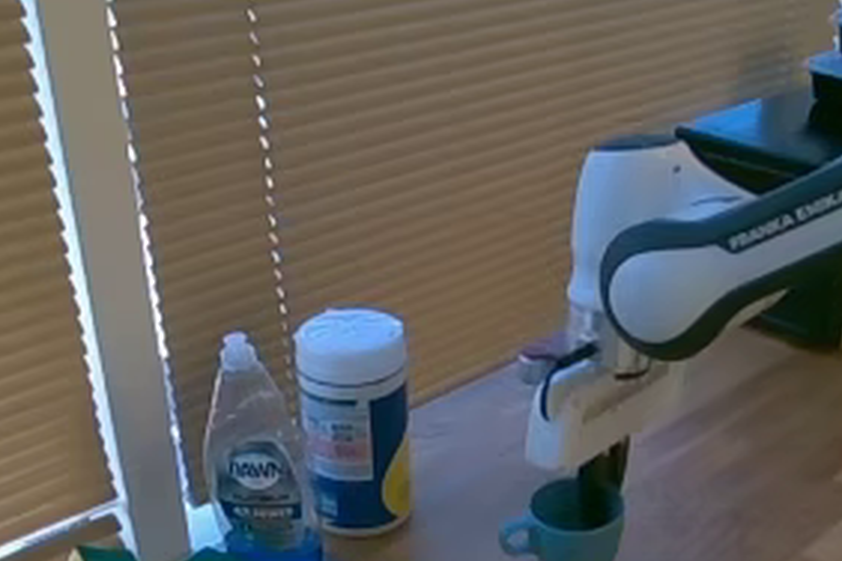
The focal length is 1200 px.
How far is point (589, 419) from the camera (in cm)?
96.5
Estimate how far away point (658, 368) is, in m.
1.039
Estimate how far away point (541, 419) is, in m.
0.946
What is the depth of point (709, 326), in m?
0.808
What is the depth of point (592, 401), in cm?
96.5
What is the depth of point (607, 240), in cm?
91.5
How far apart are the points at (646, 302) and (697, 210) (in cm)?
8.9
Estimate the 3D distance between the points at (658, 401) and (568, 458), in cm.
13.9
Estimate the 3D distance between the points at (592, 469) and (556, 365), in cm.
13.7
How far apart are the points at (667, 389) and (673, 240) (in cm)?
27.6
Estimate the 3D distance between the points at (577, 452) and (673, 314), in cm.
18.8
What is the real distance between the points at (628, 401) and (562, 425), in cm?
9.7
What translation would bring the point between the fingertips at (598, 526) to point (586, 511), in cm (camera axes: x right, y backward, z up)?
-1.2, 1.2, 1.4
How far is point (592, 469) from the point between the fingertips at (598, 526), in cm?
6.9
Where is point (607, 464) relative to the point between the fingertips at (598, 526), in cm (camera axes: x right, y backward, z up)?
0.2, 4.7, 5.6
